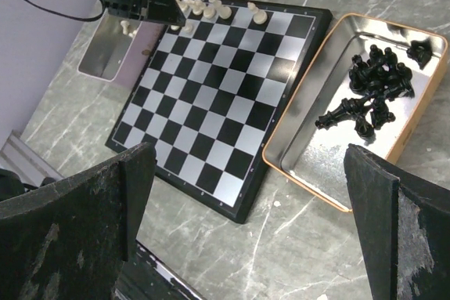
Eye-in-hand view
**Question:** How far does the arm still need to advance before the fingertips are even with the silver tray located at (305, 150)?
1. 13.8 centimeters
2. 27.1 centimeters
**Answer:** 1

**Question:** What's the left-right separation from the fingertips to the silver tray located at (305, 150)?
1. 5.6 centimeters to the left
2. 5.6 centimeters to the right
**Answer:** 2

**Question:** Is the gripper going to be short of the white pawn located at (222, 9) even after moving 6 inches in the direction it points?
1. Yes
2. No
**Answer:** 1

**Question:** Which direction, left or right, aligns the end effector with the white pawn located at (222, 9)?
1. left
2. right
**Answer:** 1

